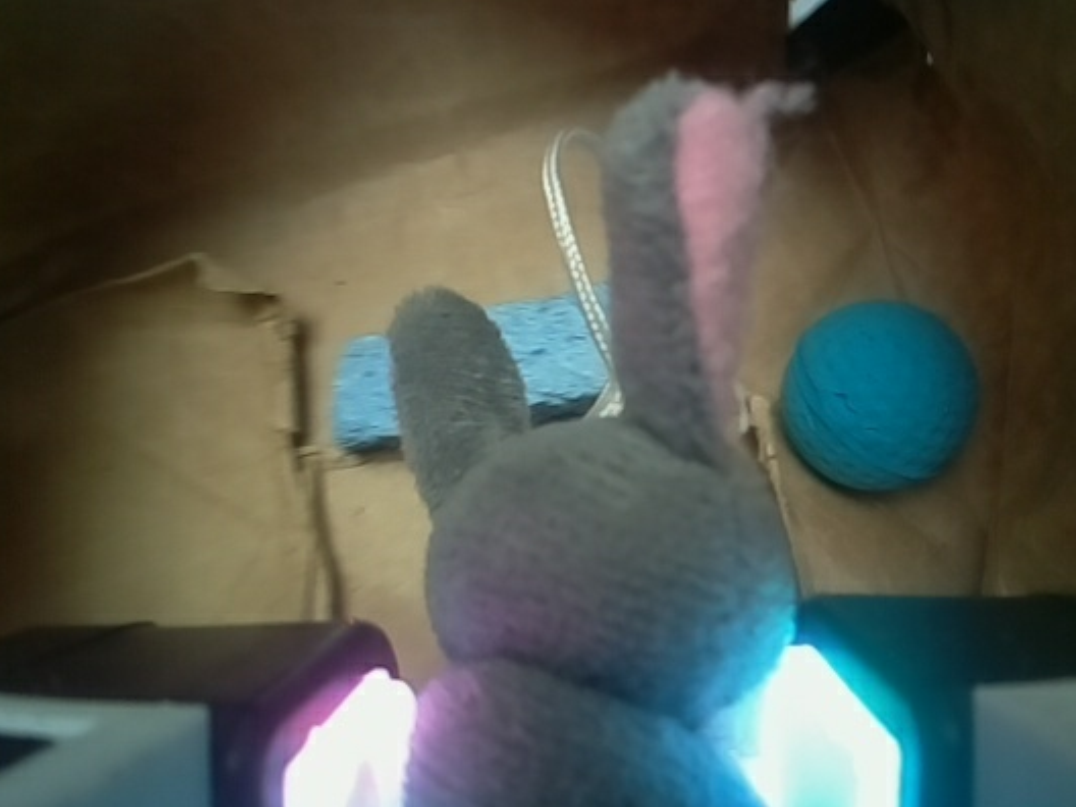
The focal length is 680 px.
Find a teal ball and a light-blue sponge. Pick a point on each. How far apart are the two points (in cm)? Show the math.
Teal ball: pixel (881, 382), depth: about 13.7 cm
Light-blue sponge: pixel (555, 337), depth: about 15.3 cm
Difference in the image plane: about 6.8 cm
Depth difference = 15.3 - 13.7 = 1.6 cm
Distance = sqrt(difference in the image plane^2 + depth difference^2) = sqrt(6.8^2 + 1.6^2) = 7.0 cm
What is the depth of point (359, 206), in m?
0.180
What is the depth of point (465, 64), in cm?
16.8
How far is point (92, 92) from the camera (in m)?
0.140
